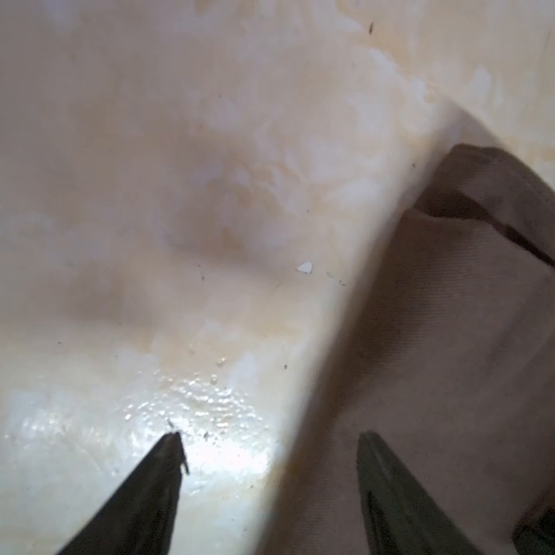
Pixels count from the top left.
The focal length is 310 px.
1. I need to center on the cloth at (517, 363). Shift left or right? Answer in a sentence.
The answer is right.
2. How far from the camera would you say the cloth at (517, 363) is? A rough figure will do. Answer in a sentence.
I'd say 14 centimetres.
